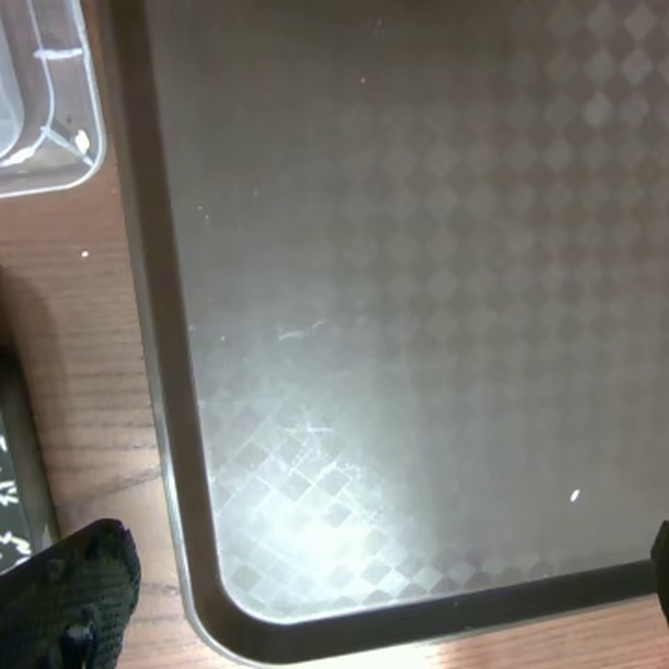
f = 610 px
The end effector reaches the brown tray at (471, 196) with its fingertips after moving 3.4 centimetres to the right, 1.2 centimetres up and 18.6 centimetres forward.
